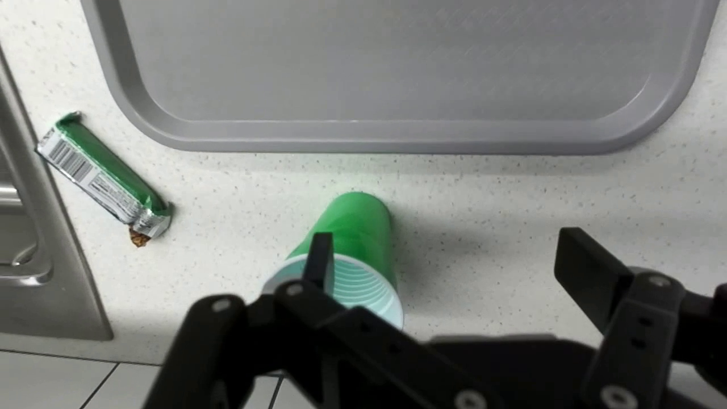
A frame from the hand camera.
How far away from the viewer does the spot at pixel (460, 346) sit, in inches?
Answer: 3.7 inches.
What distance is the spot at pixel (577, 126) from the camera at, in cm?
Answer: 29.7 centimeters.
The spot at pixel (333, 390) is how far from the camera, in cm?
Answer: 10.0 centimeters.
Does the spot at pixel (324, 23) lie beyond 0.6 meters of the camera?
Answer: No.
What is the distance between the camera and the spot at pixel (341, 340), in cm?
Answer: 8.8 centimeters.
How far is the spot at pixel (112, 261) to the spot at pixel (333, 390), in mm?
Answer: 402 millimeters.
